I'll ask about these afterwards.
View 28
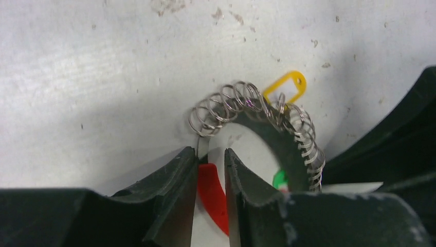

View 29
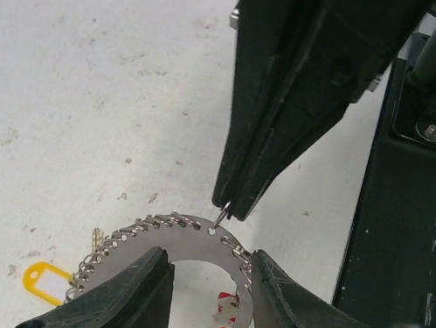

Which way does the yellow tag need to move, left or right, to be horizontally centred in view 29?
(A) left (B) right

(B) right

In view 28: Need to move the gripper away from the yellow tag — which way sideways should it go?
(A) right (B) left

(B) left

